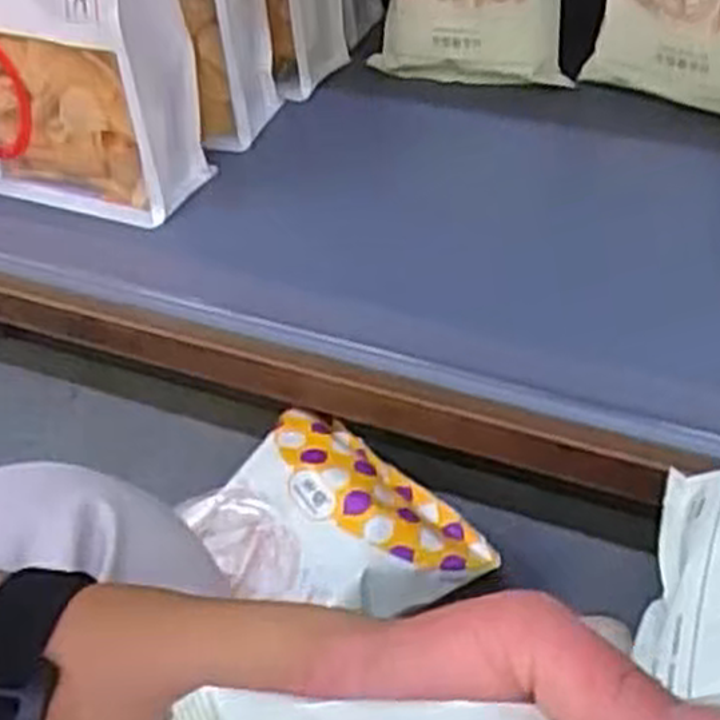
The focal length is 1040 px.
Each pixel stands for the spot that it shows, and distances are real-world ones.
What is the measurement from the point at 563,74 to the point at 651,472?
379 millimetres

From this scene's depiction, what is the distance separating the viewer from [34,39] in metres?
0.682

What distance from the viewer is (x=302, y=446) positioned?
0.602 meters

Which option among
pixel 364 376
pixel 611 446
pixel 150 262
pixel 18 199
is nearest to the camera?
pixel 611 446

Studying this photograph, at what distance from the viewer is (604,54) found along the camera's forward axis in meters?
0.752

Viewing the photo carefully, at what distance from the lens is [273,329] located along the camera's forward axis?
2.041 feet

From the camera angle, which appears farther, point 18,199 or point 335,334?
point 18,199

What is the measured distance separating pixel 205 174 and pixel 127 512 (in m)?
0.401

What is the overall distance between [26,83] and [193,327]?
215 mm

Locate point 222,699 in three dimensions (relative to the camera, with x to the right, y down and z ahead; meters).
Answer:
(-0.032, 0.081, 0.264)

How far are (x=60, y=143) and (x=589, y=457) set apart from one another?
424 mm

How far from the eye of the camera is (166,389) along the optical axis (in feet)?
2.544

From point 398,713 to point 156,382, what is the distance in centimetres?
55.3

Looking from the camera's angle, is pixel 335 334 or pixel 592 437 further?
pixel 335 334

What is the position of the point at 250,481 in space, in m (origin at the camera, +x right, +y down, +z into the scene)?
(-0.058, 0.065, 0.585)

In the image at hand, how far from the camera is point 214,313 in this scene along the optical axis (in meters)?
0.636

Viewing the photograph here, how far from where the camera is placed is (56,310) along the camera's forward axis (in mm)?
680

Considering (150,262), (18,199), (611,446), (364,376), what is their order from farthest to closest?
(18,199)
(150,262)
(364,376)
(611,446)

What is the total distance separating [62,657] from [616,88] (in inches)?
24.02

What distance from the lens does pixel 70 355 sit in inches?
32.46

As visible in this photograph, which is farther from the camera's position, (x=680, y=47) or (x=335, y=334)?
(x=680, y=47)

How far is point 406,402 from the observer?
582mm

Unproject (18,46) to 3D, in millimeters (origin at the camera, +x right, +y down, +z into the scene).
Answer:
(-220, -204, 688)
